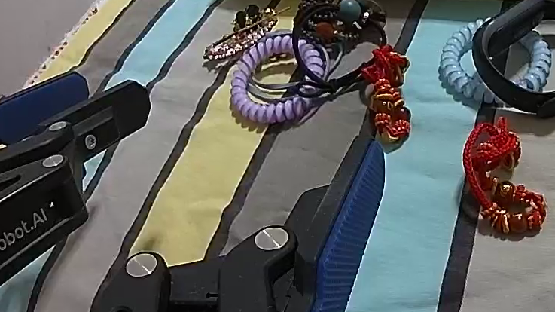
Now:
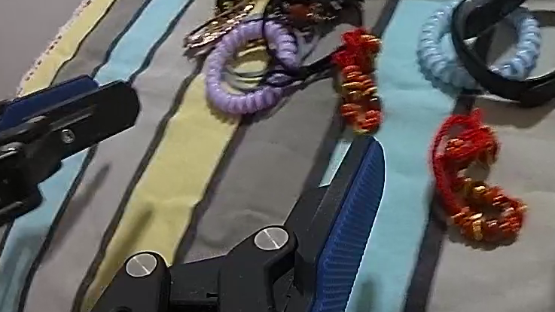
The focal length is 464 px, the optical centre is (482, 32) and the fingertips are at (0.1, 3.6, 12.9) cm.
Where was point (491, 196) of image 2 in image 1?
[517, 193]
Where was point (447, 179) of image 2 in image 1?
[478, 179]
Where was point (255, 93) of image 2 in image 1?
[284, 103]
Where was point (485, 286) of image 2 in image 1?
[510, 274]
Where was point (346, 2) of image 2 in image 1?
[368, 22]
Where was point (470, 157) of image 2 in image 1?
[497, 160]
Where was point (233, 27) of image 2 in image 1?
[257, 41]
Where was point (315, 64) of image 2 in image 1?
[343, 78]
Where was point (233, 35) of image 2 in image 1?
[258, 48]
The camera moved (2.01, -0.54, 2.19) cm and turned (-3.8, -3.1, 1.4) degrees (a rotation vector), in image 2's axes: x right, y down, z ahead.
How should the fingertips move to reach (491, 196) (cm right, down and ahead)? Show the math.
In image 1: (517, 193)
Lens distortion: small
Corrected for the turn = (517, 193) rotated by (3.8, 3.1, -1.4) degrees = (545, 159)
Disparity in x = 545 - 491 = 54 px
Pixels from centre = 545 - 482 = 63 px
Depth = (focal length · move right - pixels from centre · move ahead) / disparity = (464 · 2.01 - 63 · 2.19) / 54 = (932.64 - 137.97) / 54 = 794.67 / 54 = 14.7 cm
Right of the camera ≈ 0.3 cm
Down from the camera ≈ 5.4 cm
From the fingertips = (right, down, depth) - fingertips = (0.3, 5.4, 14.7) - (0.1, 3.6, 12.9) = (0.2, 1.8, 1.8) cm
Between the fingers? no
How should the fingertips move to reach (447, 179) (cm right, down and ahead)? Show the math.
In image 1: (478, 179)
Lens distortion: small
Corrected for the turn = (478, 179) rotated by (3.8, 3.1, -1.4) degrees = (506, 146)
Disparity in x = 506 - 447 = 59 px
Pixels from centre = 506 - 482 = 24 px
Depth = (focal length · move right - pixels from centre · move ahead) / disparity = (464 · 2.01 - 24 · 2.19) / 59 = (932.64 - 52.56) / 59 = 880.08 / 59 = 14.9 cm
Right of the camera ≈ -1.2 cm
Down from the camera ≈ 4.9 cm
From the fingertips = (right, down, depth) - fingertips = (-1.2, 4.9, 14.9) - (0.1, 3.6, 12.9) = (-1.3, 1.3, 2.0) cm
Between the fingers? no
